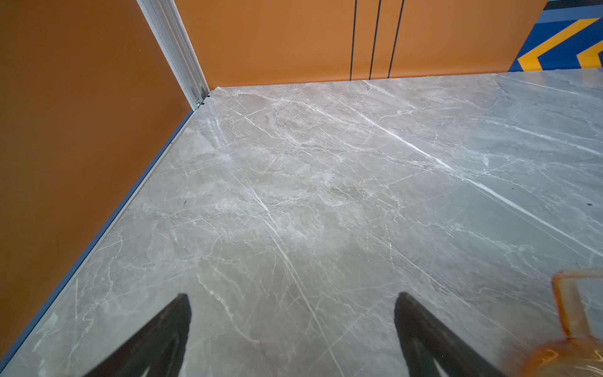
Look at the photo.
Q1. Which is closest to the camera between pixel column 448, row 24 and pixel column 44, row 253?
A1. pixel column 44, row 253

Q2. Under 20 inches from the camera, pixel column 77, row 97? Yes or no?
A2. yes

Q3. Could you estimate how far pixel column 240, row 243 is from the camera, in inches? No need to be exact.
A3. 9 inches

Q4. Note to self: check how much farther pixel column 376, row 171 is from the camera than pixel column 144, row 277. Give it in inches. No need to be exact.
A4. 2 inches

